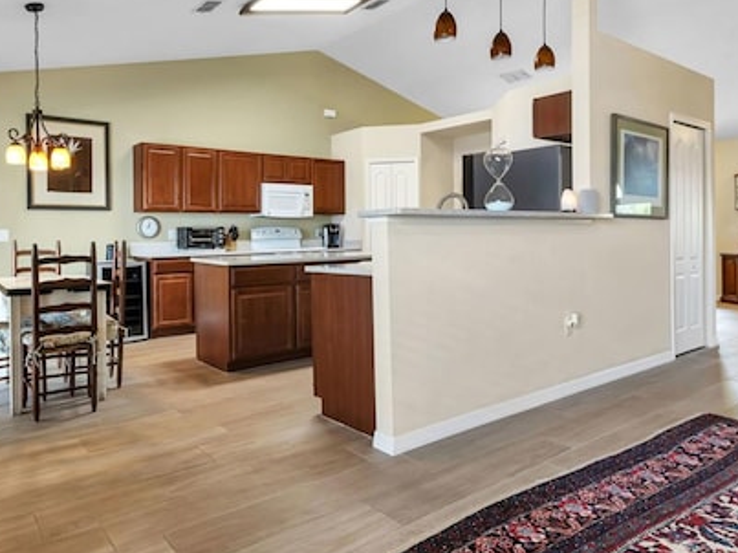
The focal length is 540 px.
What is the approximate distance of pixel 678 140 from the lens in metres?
5.17

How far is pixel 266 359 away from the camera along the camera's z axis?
4.40 meters

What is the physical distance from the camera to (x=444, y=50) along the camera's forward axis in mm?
6762

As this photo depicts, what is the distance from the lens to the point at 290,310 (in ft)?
14.9

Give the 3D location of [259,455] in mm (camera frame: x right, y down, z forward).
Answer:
(-558, 884, 2706)

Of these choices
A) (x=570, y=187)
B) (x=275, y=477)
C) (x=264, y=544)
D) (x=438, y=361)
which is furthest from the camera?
(x=570, y=187)

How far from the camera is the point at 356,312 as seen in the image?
2.98 metres

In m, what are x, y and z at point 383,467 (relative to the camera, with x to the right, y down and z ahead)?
(0.05, 0.89, 2.62)

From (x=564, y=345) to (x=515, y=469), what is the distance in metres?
1.37

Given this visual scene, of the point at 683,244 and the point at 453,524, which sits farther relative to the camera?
the point at 683,244

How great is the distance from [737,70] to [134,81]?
681 cm

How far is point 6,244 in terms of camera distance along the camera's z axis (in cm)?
487

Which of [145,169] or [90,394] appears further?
[145,169]

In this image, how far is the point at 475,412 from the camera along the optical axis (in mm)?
3182

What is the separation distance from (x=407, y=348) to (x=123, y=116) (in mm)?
4479

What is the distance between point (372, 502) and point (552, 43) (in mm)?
5735

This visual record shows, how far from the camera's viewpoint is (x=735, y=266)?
8.94 metres

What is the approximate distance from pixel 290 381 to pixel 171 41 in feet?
11.8

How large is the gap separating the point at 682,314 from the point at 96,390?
16.0ft

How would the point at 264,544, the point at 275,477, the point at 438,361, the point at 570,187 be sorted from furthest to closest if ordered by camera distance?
the point at 570,187 > the point at 438,361 > the point at 275,477 > the point at 264,544

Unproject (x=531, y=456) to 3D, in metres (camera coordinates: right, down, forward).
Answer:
(0.76, 0.86, 2.81)

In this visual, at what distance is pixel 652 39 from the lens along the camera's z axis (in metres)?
6.13
